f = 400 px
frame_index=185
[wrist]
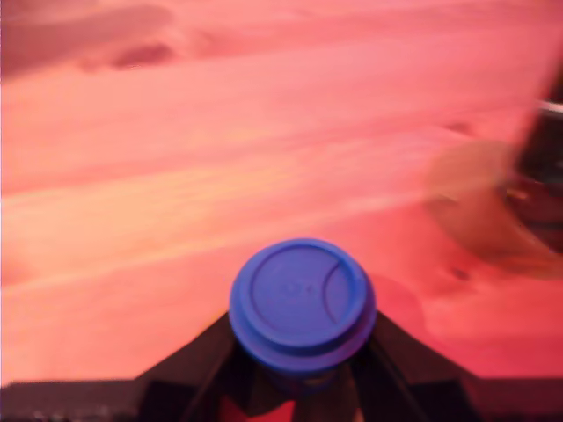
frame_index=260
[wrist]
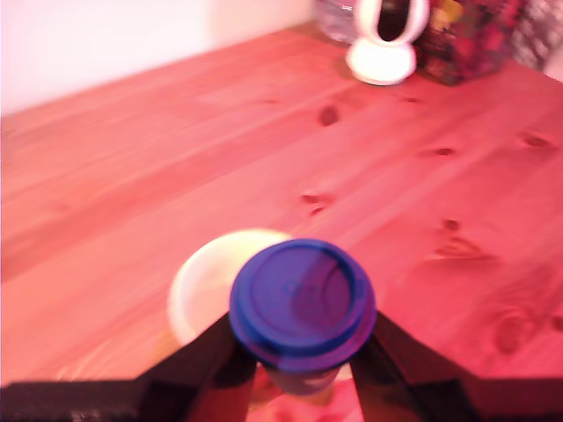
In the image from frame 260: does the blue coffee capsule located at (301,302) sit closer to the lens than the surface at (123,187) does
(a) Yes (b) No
(a)
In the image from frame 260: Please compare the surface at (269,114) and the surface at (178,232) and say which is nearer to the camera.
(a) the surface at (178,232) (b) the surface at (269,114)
(a)
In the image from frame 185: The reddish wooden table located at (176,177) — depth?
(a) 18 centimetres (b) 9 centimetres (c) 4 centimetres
(a)
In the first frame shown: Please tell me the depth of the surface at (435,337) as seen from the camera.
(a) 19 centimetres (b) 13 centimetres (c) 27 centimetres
(b)
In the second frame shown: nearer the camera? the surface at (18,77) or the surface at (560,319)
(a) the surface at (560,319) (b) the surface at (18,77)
(a)
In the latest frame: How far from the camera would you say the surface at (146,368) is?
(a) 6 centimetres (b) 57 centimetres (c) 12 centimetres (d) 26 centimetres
(d)
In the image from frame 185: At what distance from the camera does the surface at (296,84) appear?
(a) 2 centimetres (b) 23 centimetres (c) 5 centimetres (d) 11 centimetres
(b)
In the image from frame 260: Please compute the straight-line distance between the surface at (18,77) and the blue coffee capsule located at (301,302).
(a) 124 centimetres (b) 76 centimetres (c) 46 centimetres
(c)
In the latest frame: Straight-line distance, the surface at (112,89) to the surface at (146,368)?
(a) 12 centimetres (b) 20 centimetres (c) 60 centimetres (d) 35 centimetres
(d)
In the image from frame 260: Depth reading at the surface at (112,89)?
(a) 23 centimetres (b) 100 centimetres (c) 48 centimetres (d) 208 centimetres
(c)
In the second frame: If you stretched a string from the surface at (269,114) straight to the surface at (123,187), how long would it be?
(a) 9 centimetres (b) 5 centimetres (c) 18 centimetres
(c)
